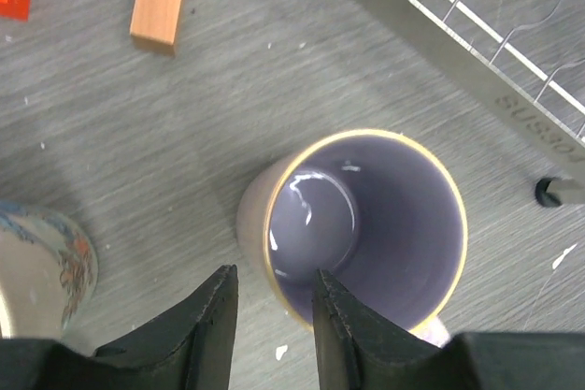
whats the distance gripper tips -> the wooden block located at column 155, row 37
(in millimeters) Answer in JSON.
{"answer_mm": 160}
